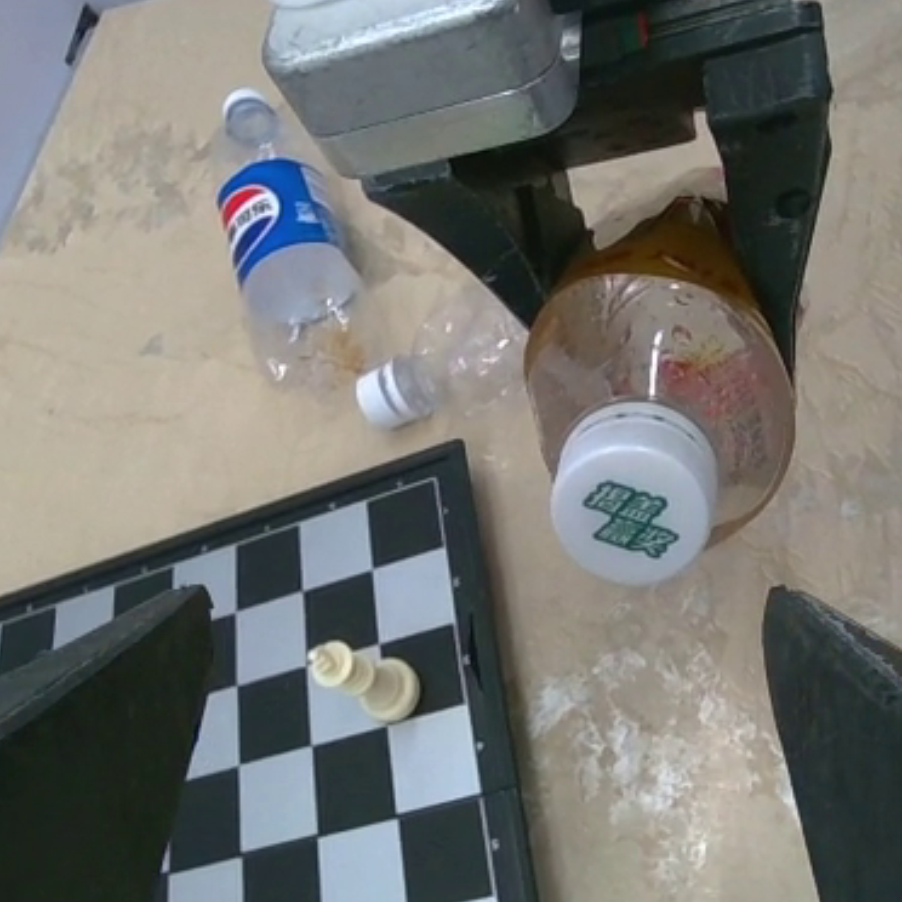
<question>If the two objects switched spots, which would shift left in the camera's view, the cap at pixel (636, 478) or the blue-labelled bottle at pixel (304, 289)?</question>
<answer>the cap</answer>
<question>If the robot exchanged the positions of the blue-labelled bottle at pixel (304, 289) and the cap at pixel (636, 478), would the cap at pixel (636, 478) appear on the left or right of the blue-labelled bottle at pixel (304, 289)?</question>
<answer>left</answer>
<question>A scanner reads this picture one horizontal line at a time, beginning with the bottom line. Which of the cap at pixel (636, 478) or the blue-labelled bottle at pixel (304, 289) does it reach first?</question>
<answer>the cap</answer>
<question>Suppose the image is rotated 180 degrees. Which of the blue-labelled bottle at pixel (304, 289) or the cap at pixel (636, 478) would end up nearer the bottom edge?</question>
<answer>the blue-labelled bottle</answer>
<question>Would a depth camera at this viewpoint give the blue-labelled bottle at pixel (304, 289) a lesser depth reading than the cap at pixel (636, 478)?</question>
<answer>no</answer>
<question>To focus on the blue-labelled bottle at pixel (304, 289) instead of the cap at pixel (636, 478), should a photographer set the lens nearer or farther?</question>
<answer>farther</answer>
